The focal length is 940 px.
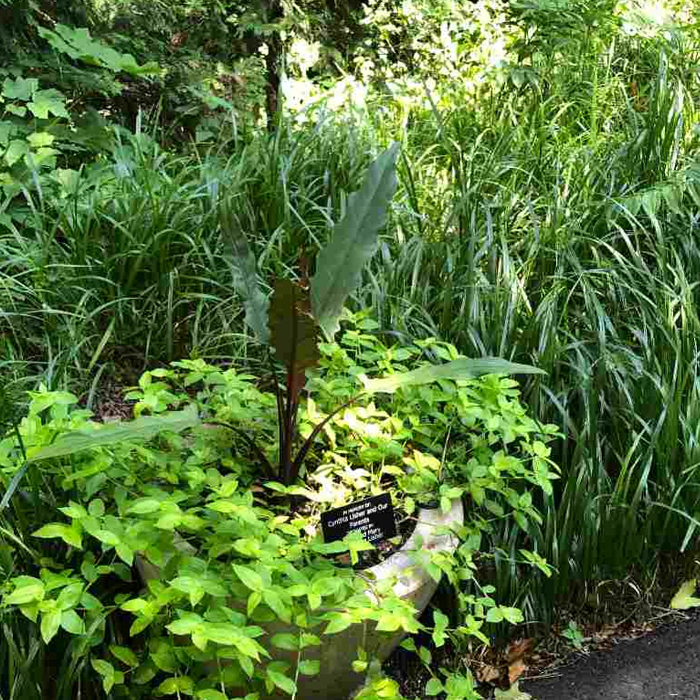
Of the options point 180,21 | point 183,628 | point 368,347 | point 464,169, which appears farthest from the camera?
point 180,21

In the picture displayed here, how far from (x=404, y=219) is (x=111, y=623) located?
6.45ft

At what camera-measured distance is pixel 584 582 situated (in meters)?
2.93

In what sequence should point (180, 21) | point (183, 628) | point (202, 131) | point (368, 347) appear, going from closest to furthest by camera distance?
point (183, 628), point (368, 347), point (202, 131), point (180, 21)

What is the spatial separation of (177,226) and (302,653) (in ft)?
5.85

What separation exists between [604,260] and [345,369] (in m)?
1.28

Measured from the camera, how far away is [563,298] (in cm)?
346

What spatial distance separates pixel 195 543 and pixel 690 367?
68.1 inches

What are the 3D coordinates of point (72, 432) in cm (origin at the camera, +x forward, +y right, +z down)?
(216, -64, 19)

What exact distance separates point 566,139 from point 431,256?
1.24m

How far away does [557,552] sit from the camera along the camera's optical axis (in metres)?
2.84

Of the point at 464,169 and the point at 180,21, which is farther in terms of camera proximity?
the point at 180,21

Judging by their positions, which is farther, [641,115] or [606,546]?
[641,115]

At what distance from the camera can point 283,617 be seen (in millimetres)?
2001

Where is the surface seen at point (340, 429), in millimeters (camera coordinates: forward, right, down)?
(2675, -28, 226)

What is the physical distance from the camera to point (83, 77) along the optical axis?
4.27 meters

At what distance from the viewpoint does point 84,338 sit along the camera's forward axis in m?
3.10

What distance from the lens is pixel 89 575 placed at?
2.14 meters

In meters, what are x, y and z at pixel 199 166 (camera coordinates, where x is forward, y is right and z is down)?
(3.90, -0.62, -0.76)

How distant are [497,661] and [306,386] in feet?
3.27

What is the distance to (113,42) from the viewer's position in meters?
4.62

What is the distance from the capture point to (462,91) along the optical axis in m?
4.81

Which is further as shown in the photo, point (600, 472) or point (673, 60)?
point (673, 60)
